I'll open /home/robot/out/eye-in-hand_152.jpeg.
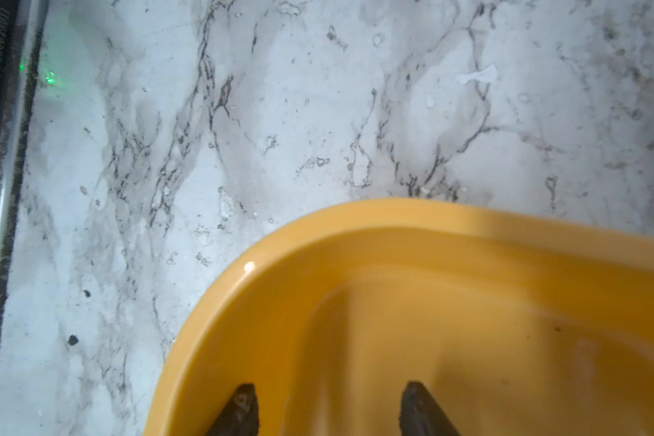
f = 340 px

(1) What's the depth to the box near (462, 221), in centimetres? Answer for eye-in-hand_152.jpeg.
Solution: 7 centimeters
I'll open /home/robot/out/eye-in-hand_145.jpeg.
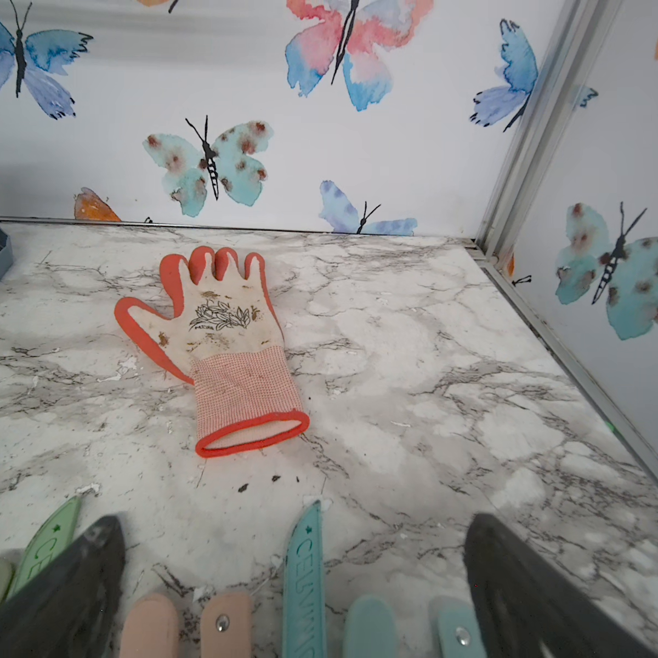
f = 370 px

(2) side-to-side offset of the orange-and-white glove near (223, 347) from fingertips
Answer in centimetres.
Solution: 5 centimeters to the left
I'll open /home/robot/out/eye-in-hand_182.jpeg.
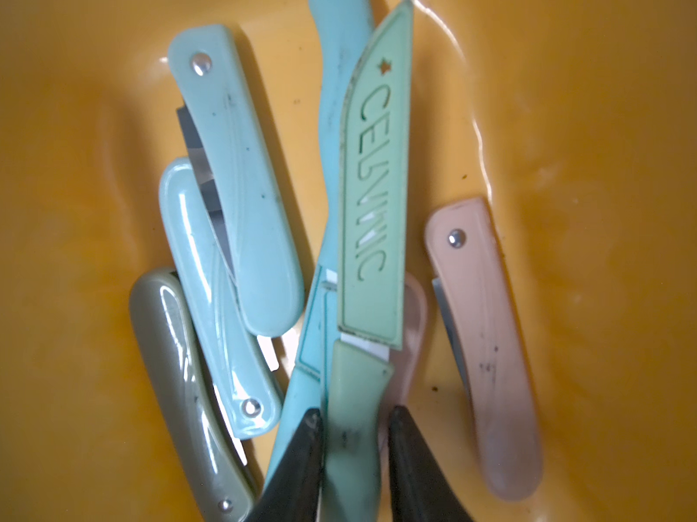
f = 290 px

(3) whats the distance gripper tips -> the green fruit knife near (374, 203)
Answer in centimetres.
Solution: 7 centimeters
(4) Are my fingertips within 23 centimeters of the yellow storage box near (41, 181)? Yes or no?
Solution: yes
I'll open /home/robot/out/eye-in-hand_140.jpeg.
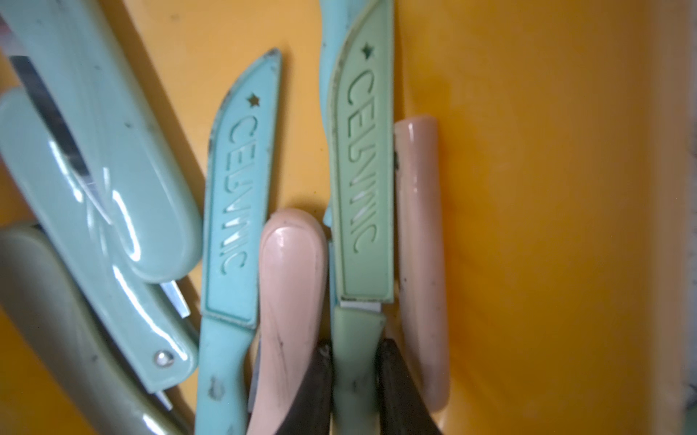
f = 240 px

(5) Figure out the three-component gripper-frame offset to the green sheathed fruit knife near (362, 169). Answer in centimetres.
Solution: 0 centimeters to the right, then 7 centimeters up, then 1 centimeter forward
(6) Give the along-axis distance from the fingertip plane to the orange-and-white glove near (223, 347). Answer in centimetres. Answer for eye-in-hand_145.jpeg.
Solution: 17 centimeters
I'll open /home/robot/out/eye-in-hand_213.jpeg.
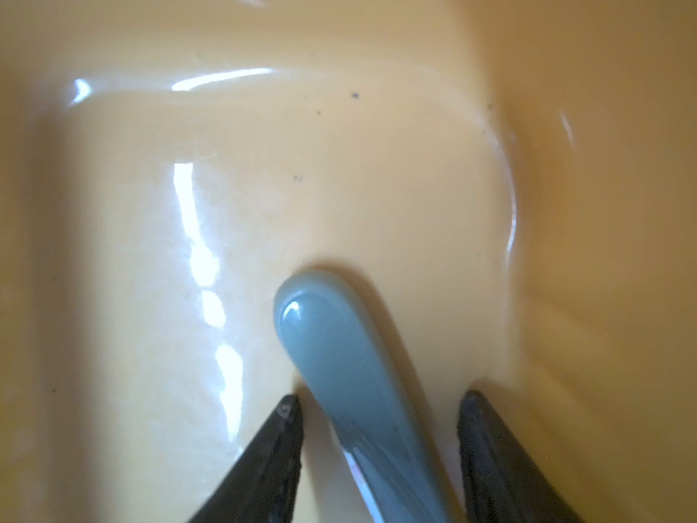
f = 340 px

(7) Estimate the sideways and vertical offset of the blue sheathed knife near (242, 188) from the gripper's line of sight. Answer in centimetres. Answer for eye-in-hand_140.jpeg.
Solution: 4 centimeters to the left, then 6 centimeters up
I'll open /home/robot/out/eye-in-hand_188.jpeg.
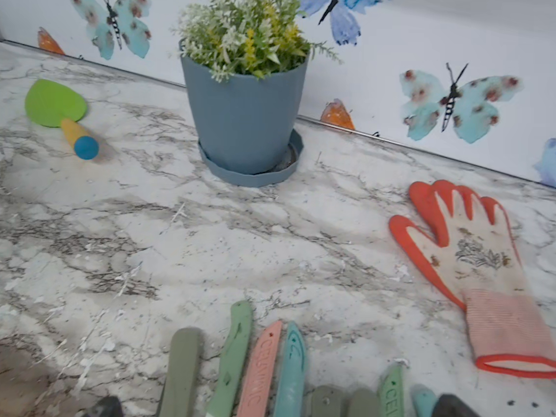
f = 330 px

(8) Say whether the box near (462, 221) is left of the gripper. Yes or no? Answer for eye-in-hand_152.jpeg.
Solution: no
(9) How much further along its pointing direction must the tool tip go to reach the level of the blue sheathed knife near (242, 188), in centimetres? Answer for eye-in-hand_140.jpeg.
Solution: 1 centimeter
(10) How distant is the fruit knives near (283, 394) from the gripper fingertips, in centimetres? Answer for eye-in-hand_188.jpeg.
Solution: 16 centimeters
